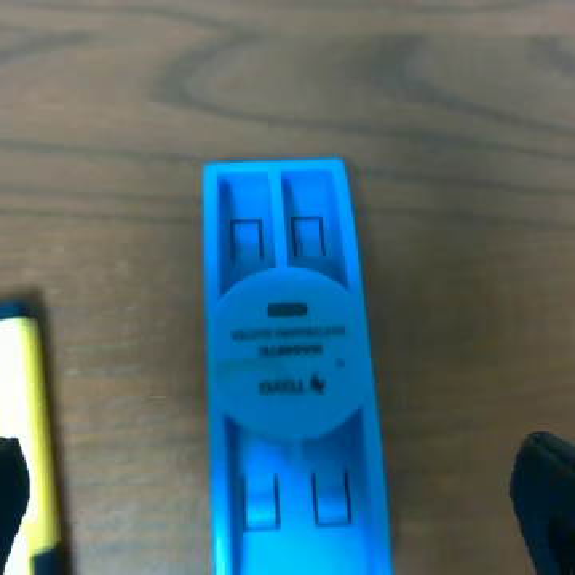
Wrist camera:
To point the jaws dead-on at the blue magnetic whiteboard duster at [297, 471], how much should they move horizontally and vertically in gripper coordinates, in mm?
Right by 10mm / down by 47mm.
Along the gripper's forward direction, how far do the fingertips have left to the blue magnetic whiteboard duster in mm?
49mm.
